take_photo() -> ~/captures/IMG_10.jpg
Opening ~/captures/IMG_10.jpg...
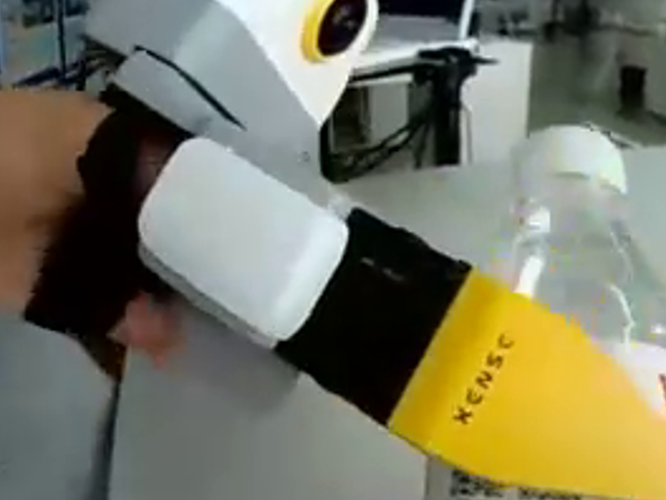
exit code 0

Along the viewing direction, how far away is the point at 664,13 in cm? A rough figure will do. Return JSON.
{"estimate_cm": 364}
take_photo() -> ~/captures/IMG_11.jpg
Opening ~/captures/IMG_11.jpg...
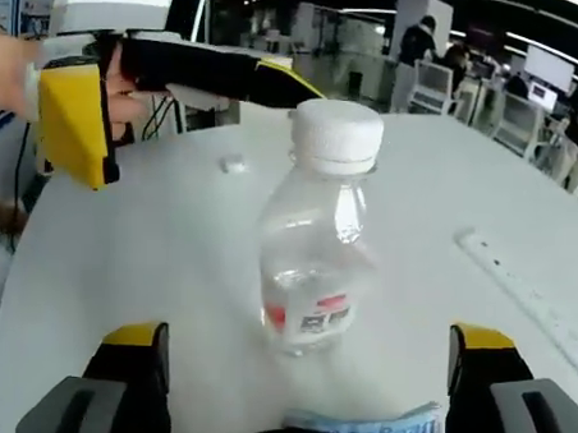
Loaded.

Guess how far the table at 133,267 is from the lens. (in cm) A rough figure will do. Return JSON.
{"estimate_cm": 24}
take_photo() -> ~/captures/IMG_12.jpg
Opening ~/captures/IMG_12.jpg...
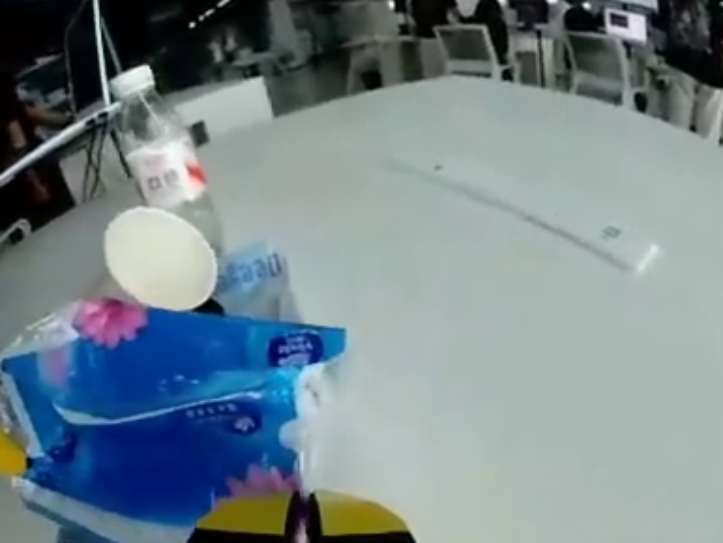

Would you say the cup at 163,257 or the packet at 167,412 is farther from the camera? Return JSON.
{"estimate": "cup"}
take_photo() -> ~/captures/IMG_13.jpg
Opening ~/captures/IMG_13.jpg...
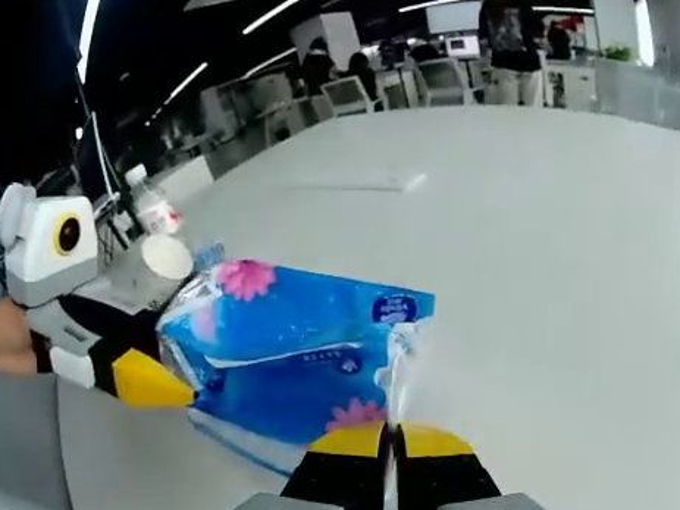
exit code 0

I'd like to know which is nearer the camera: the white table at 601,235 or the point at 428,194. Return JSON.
{"estimate": "white table at 601,235"}
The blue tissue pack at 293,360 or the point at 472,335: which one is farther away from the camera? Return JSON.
{"estimate": "point at 472,335"}
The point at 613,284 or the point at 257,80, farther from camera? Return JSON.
{"estimate": "point at 257,80"}
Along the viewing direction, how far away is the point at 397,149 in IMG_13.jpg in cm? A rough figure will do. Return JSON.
{"estimate_cm": 58}
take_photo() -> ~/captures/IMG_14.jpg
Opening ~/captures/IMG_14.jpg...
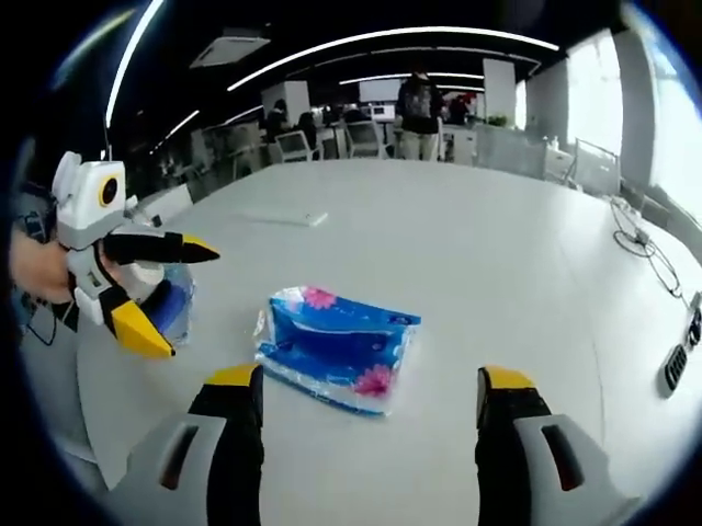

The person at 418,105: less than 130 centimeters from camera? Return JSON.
{"estimate": false}
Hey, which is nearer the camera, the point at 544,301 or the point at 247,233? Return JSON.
{"estimate": "point at 544,301"}
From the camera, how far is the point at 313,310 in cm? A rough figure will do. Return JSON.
{"estimate_cm": 24}
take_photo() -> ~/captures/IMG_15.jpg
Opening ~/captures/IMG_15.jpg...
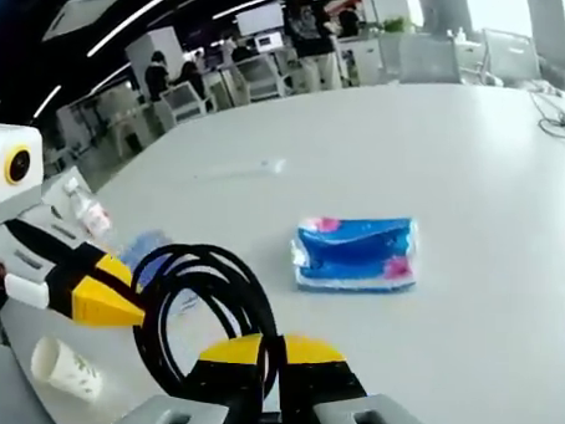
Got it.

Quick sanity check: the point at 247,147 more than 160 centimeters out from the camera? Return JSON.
{"estimate": false}
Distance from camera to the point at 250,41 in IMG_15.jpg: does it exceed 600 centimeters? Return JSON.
{"estimate": false}
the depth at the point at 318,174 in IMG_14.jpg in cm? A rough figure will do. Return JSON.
{"estimate_cm": 75}
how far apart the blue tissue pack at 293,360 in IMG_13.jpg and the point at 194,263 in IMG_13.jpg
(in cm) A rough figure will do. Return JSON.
{"estimate_cm": 32}
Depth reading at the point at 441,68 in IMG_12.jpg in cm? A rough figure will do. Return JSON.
{"estimate_cm": 294}
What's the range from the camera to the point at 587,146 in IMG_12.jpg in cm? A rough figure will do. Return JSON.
{"estimate_cm": 45}
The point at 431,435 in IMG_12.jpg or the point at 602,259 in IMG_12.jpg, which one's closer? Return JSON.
{"estimate": "point at 431,435 in IMG_12.jpg"}
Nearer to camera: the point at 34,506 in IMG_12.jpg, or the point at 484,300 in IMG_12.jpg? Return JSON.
{"estimate": "point at 34,506 in IMG_12.jpg"}
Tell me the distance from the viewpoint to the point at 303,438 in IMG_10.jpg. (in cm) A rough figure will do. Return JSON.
{"estimate_cm": 27}
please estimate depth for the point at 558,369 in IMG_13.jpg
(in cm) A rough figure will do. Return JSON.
{"estimate_cm": 14}
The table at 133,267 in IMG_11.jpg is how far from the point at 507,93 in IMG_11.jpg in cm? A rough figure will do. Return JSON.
{"estimate_cm": 277}
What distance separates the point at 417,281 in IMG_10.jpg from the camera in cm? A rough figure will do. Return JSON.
{"estimate_cm": 8}
